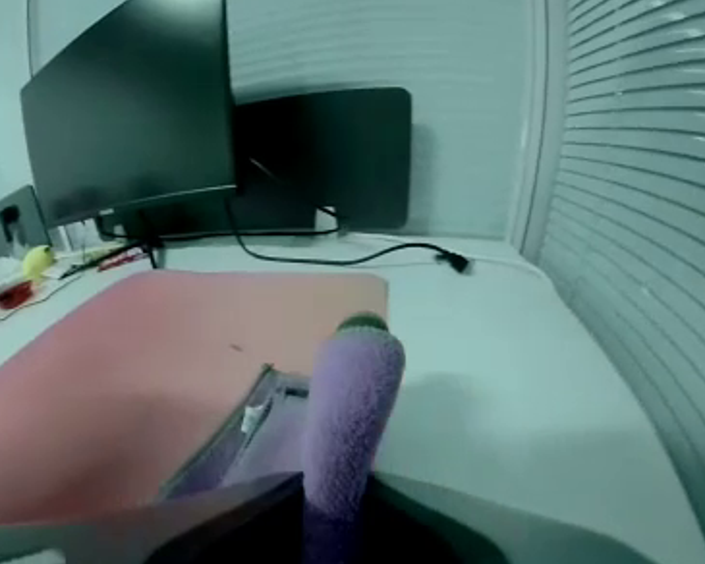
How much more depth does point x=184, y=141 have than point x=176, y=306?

2.7 inches

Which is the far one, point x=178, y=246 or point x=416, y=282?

point x=178, y=246

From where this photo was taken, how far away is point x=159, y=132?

16.1 inches

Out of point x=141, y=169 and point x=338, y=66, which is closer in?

point x=141, y=169

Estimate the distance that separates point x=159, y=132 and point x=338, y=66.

13.5 inches

